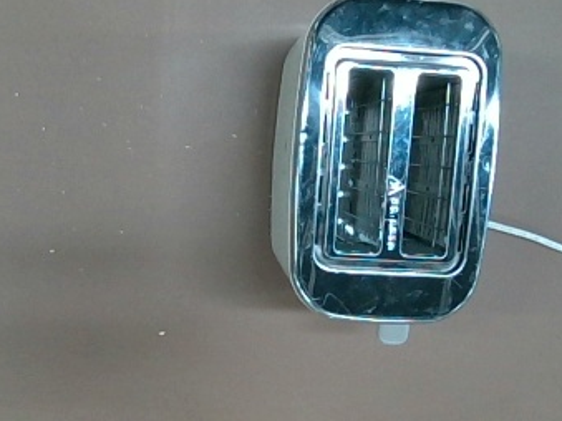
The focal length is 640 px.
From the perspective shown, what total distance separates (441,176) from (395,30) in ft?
0.399

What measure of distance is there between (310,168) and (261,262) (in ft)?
0.690

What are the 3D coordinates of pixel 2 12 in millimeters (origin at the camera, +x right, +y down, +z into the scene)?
(-270, -192, 616)

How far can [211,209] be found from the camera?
0.657 meters

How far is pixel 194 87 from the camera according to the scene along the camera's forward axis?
25.31 inches

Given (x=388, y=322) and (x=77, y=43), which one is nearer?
(x=388, y=322)

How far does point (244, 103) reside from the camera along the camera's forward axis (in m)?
0.650

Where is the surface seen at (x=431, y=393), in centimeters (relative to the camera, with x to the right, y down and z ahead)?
(16.5, 20.1, 70.2)

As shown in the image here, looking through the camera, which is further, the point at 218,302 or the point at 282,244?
the point at 218,302

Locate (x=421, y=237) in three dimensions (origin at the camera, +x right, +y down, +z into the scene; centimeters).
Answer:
(12.4, 2.5, 57.4)

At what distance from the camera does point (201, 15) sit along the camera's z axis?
63.7 centimetres

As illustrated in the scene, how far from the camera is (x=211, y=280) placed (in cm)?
66.4

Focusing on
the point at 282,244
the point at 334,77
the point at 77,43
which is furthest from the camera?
the point at 77,43

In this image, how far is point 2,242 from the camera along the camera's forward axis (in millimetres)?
636

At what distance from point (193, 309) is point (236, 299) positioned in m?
0.046

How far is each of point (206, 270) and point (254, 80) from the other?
20.0 centimetres

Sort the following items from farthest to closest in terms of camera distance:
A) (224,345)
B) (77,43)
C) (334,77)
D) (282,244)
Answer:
(224,345) → (77,43) → (282,244) → (334,77)

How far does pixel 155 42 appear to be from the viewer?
635 millimetres

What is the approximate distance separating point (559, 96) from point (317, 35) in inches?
13.34

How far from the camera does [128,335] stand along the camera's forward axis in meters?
0.659

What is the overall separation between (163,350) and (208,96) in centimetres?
26.6

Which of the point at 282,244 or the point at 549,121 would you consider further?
the point at 549,121

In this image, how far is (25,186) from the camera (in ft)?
2.078
